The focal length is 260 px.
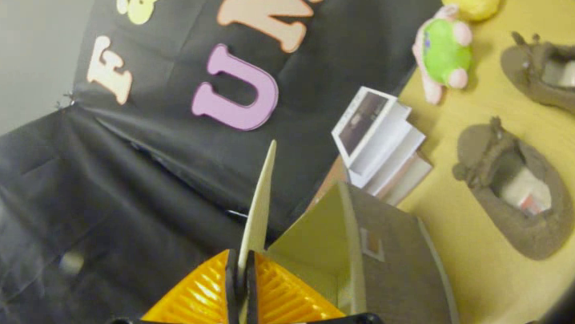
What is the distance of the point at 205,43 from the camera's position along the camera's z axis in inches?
32.25

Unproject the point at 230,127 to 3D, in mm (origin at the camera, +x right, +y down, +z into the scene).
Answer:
(-220, -151, 992)

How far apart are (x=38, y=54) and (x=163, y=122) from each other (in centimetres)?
92.2

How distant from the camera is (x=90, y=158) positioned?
85.9cm

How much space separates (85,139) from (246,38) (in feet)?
2.78

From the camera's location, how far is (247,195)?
3.682 ft

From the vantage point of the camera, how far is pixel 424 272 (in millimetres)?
249

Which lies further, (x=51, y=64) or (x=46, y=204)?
(x=51, y=64)

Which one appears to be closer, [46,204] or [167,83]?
[46,204]

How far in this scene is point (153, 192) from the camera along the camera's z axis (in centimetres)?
96.3

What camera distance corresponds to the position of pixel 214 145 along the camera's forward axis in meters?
1.04

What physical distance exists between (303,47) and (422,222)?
70.5cm

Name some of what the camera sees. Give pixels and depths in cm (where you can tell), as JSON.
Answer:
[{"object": "yellow table", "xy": [534, 3]}, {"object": "plush toy", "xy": [444, 51], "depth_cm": 38.2}, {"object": "storage box", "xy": [390, 268], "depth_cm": 22.1}]

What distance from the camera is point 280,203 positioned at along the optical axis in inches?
44.96

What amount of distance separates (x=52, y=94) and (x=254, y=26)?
115.7 cm

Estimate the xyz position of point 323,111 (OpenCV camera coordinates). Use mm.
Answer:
(133, -201, 911)

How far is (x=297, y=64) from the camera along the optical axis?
83.1 cm
